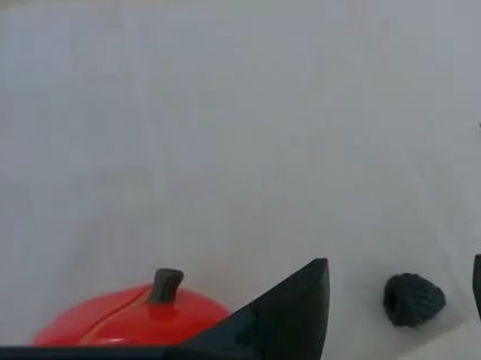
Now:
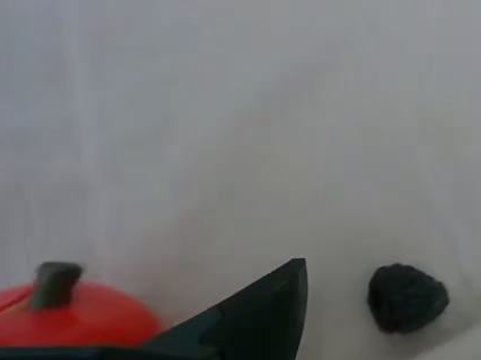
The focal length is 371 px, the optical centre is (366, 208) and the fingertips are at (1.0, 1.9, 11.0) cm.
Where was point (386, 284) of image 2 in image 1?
[399, 289]
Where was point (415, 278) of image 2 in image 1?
[420, 284]
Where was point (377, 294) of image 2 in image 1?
[391, 296]
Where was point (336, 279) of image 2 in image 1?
[358, 285]
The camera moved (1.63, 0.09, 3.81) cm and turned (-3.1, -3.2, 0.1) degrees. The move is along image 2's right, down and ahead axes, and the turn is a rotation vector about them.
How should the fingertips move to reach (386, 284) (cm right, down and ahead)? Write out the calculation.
Same point in image 1: (399, 289)
Lens distortion: small
With the camera's turn undone = (399, 289) rotated by (3.1, 3.2, -0.1) degrees = (420, 269)
Parallax in x = 420 - 386 = 34 px
Pixels from centre = 420 - 366 = 54 px
Depth = (focal length * move right - pixels from centre * move ahead) / parallax = (371 * 1.63 - 54 * 3.81) / 34 = (604.73 - 205.74) / 34 = 398.99 / 34 = 11.7 cm
Right of the camera = (x - centre x) * depth / focal length = (386 - 366) * 11.7 / 371 = 0.6 cm
Down from the camera = (y - centre y) * depth / focal length = (284 - 208) * 11.7 / 371 = 2.4 cm
From the fingertips = (right, down, depth) - fingertips = (0.6, 2.4, 11.7) - (1.0, 1.9, 11.0) = (-0.4, 0.5, 0.7) cm
Between the fingers? maybe
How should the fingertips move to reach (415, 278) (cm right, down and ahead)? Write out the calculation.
Same point in image 1: (420, 284)
Lens distortion: small
With the camera's turn undone = (420, 284) rotated by (3.1, 3.2, -0.1) degrees = (441, 264)
Parallax in x = 441 - 415 = 26 px
Pixels from centre = 441 - 366 = 75 px
Depth = (focal length * move right - pixels from centre * move ahead) / parallax = (371 * 1.63 - 75 * 3.81) / 26 = (604.73 - 285.75) / 26 = 318.98 / 26 = 12.3 cm
Right of the camera = (x - centre x) * depth / focal length = (415 - 366) * 12.3 / 371 = 1.6 cm
Down from the camera = (y - centre y) * depth / focal length = (278 - 208) * 12.3 / 371 = 2.3 cm
From the fingertips = (right, down, depth) - fingertips = (1.6, 2.3, 12.3) - (1.0, 1.9, 11.0) = (0.6, 0.4, 1.3) cm
Between the fingers? maybe
